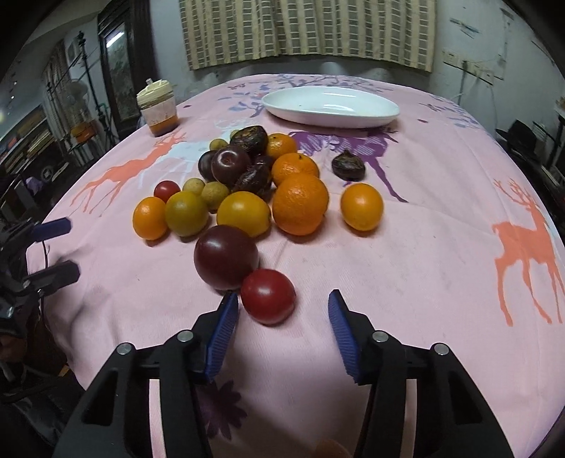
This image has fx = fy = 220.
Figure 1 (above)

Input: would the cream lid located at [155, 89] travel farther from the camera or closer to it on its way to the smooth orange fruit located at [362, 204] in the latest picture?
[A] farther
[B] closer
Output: [B] closer
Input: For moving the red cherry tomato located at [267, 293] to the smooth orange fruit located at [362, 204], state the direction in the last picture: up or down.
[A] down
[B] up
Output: [B] up
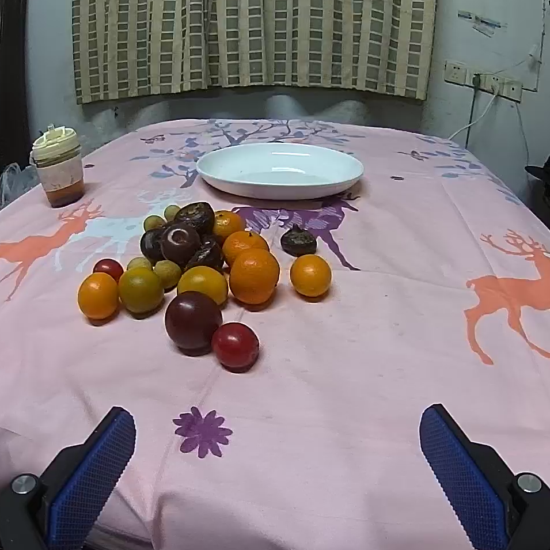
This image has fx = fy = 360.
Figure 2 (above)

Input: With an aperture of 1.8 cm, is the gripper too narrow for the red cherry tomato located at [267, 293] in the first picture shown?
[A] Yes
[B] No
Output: [A] Yes
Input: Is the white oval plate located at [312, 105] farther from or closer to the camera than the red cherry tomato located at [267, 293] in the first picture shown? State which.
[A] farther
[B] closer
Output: [A] farther
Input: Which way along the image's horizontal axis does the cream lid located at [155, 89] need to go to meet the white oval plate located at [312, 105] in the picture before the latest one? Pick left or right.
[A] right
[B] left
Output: [A] right
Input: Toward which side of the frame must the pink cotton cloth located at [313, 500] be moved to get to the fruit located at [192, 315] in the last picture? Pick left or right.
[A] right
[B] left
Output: [B] left
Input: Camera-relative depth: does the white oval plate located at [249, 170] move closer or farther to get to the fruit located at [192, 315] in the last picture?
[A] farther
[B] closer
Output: [B] closer
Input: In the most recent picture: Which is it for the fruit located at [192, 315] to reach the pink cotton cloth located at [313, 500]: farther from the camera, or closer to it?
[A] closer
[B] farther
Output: [A] closer
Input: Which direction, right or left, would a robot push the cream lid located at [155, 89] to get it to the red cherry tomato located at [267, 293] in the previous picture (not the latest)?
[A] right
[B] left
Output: [A] right
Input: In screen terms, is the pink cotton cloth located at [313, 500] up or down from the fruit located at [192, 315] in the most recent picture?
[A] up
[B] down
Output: [B] down
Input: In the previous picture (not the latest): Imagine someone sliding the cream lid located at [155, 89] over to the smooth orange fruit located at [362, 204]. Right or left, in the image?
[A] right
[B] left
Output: [A] right
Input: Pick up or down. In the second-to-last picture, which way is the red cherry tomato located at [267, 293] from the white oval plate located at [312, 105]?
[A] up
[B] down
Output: [B] down
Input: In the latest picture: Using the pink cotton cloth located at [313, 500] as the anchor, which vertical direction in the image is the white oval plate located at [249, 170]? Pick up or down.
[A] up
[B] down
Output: [A] up
